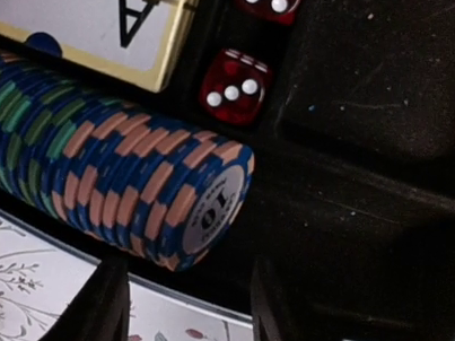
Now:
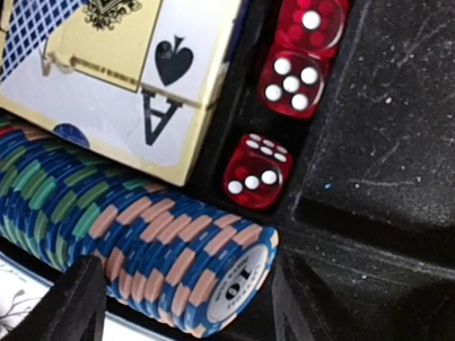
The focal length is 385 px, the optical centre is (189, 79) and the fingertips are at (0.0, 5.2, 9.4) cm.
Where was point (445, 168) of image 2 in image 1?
[432, 91]
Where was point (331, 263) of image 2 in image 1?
[318, 197]
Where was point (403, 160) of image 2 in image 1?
[389, 81]
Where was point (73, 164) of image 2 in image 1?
[49, 82]
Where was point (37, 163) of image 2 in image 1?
[13, 82]
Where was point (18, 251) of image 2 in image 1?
out of view
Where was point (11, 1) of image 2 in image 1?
out of view
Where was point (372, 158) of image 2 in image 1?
[356, 78]
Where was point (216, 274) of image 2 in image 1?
[196, 189]
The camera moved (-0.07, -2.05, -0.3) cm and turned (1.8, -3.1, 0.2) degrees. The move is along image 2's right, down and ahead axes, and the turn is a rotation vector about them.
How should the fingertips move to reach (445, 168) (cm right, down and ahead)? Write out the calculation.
Match in image 1: (432, 91)
Lens distortion: too large to triangulate
Depth ≈ 9.6 cm
Right of the camera ≈ 7.7 cm
Down from the camera ≈ 2.7 cm
Offset = (right, down, depth) - fingertips = (7.7, 2.7, 9.6) - (0.0, 5.2, 9.4) = (7.7, -2.5, 0.2) cm
Between the fingers? no
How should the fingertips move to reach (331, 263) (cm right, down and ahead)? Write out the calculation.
Match in image 1: (318, 197)
Lens distortion: too large to triangulate
Depth ≈ 11.1 cm
Right of the camera ≈ 4.6 cm
Down from the camera ≈ 6.0 cm
Offset = (right, down, depth) - fingertips = (4.6, 6.0, 11.1) - (0.0, 5.2, 9.4) = (4.6, 0.8, 1.7) cm
Between the fingers? maybe
